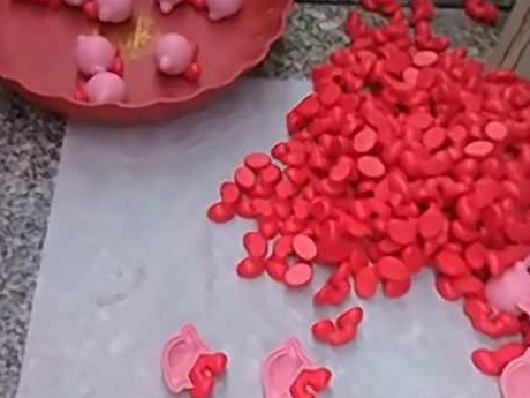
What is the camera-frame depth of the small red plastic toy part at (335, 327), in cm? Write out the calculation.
Edge pixels: (312, 336), (363, 315)
Actual size parallel to the image plane ~ 3.1 cm
Size in pixels = sqrt((363 - 312)**2 + (336 - 315)**2) = 55 px
Focal length ~ 710 px
Distance = focal length * actual size / size in pixels = 710 * 3.1 / 55 = 40.0 cm
